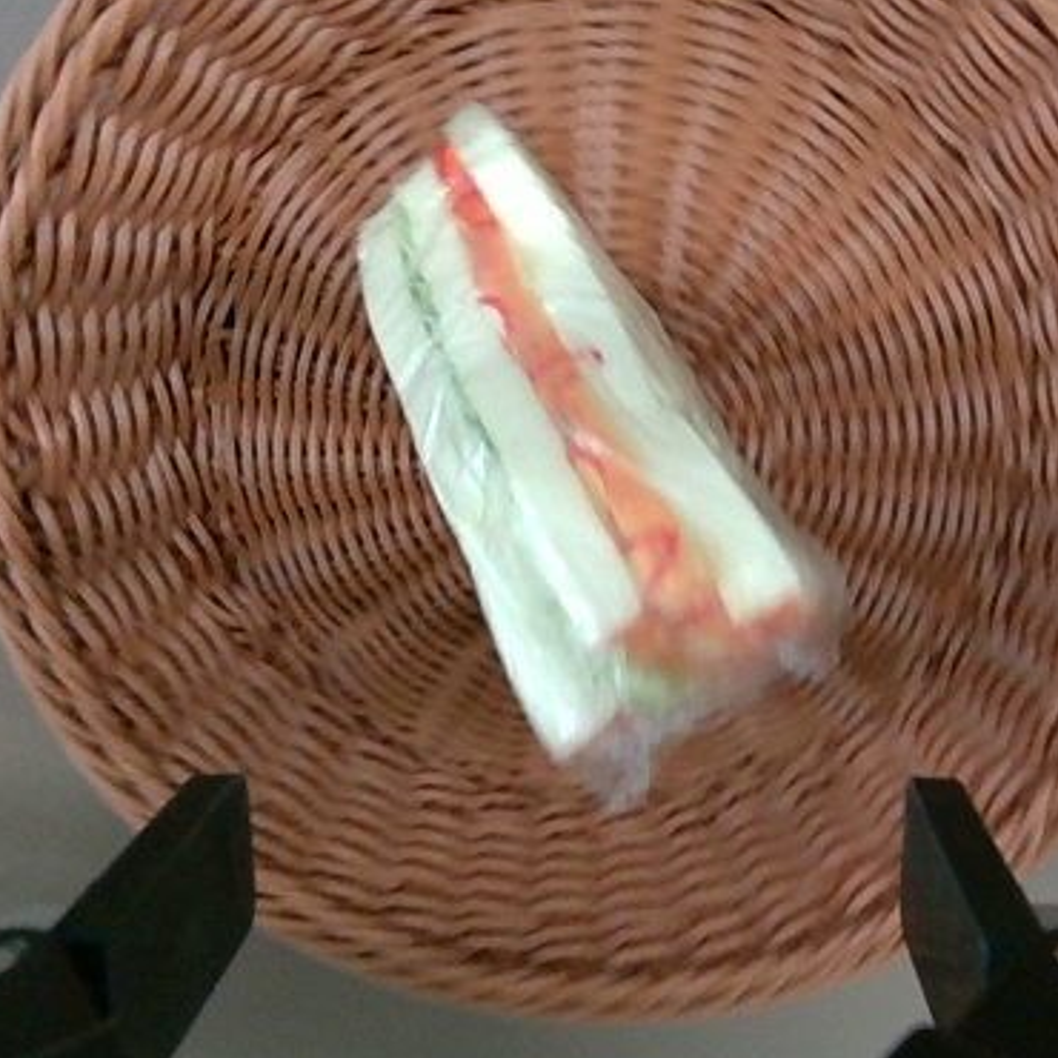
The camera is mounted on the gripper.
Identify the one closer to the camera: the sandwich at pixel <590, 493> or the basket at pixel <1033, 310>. The sandwich
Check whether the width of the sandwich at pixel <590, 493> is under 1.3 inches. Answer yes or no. No
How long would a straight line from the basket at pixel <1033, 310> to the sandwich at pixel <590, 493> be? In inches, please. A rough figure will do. 6 inches
